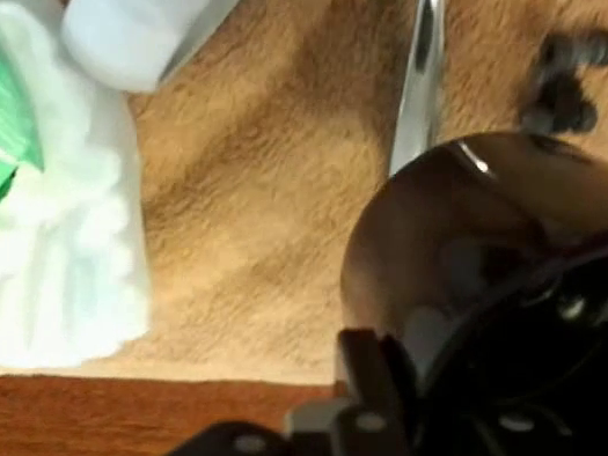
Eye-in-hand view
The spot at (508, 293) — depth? 5.3 in
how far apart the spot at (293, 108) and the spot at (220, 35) 1.5 in
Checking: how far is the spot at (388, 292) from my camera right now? 6.7 in
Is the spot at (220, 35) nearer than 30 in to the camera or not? Yes
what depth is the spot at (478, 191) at 6.6 in
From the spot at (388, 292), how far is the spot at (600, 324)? 2.7 in
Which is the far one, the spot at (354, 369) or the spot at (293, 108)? The spot at (293, 108)
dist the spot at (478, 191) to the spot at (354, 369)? 1.8 in
